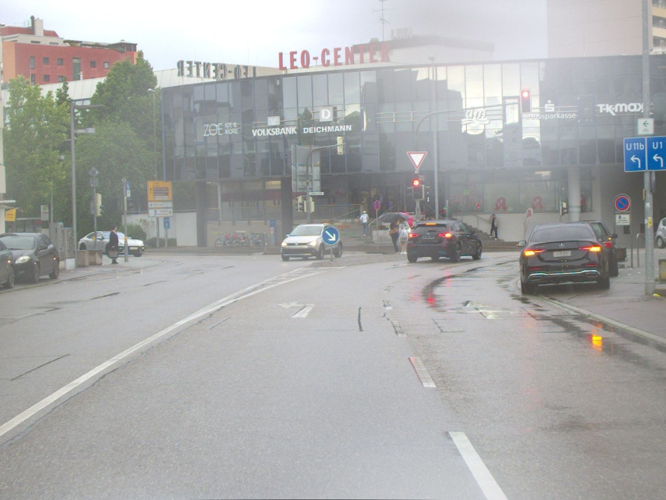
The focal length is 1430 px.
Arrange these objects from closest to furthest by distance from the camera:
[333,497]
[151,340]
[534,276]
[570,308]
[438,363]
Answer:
1. [333,497]
2. [438,363]
3. [151,340]
4. [570,308]
5. [534,276]

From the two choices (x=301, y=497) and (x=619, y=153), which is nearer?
(x=301, y=497)

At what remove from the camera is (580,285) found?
2692 centimetres

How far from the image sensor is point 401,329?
20.4 m

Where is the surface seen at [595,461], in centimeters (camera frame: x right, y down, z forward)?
(171, 137, 932)

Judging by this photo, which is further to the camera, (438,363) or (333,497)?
(438,363)

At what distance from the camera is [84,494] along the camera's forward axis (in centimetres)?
790

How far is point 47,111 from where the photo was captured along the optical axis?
71.9 metres

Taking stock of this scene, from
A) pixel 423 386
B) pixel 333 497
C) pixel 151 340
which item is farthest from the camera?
pixel 151 340

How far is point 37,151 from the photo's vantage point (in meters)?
70.9

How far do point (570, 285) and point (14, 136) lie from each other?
128 feet

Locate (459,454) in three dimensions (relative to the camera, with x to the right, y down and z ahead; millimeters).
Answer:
(839, 1343, 9457)

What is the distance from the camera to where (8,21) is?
2390 inches

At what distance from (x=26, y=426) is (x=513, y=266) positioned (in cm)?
1755

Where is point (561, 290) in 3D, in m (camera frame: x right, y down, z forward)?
(4.32, 0.75, 27.02)

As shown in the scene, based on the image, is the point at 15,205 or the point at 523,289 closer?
the point at 523,289

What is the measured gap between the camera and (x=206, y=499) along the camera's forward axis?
307 inches

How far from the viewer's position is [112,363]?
596 inches

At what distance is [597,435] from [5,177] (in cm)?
5238

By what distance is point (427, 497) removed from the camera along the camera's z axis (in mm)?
7963

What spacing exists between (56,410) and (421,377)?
421 centimetres

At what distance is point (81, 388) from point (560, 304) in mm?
15201

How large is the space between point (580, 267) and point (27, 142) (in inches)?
1821
